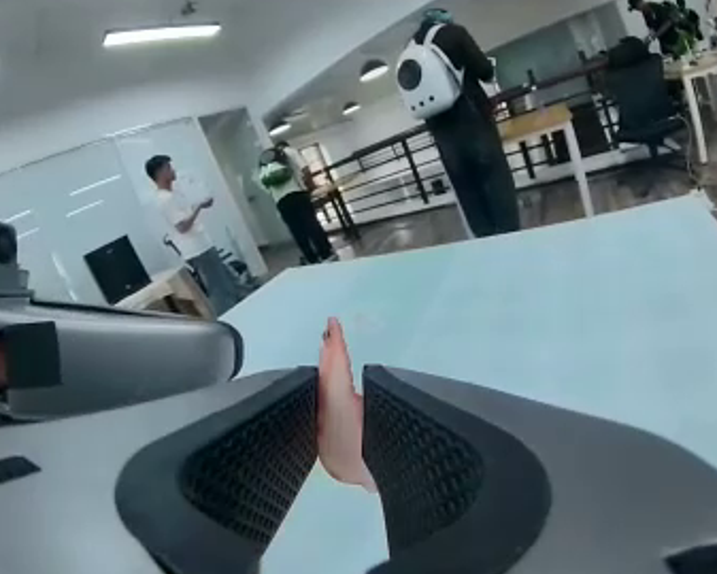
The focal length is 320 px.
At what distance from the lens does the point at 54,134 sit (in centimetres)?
219.0

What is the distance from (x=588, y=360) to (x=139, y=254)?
363.0 centimetres

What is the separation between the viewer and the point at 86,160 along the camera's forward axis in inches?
97.18

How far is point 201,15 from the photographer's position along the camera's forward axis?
2709mm

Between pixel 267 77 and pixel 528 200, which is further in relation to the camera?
pixel 267 77

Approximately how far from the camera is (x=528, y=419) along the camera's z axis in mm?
76

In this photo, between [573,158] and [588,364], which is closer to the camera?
[588,364]

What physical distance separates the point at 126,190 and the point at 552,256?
3.676 meters

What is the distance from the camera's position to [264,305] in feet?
3.050

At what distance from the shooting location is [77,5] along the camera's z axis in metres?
1.653

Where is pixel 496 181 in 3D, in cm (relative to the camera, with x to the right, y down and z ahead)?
(79.3, -57.0, 167.3)

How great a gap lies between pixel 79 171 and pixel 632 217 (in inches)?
155.04

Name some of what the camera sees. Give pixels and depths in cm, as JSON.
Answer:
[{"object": "thin pink shrimp", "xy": [337, 434], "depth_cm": 11.2}]

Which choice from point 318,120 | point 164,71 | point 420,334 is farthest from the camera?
point 318,120

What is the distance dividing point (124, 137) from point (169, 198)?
4.830 feet

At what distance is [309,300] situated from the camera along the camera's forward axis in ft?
2.712

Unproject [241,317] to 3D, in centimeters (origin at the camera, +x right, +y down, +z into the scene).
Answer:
(-33.5, 9.6, 91.5)

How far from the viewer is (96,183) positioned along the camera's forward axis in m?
2.576
